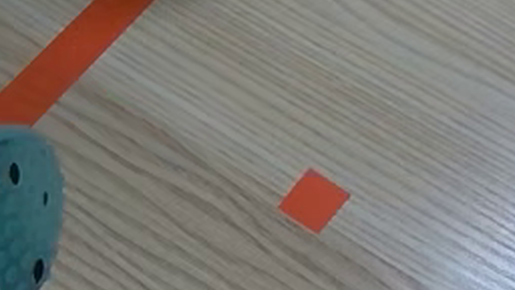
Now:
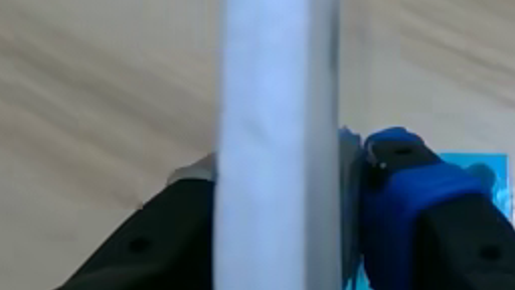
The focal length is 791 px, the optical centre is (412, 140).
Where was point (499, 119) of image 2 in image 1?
out of view
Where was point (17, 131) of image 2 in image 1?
out of view
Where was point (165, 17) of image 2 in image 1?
out of view
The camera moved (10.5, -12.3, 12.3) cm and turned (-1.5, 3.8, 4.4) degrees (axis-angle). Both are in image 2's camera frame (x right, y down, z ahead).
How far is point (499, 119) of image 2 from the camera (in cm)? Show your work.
Same point in image 1: out of view, so can't triangulate
Estimated depth: about 27.2 cm
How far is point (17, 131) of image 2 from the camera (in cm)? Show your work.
Same point in image 1: out of view, so can't triangulate
Estimated depth: about 24.9 cm
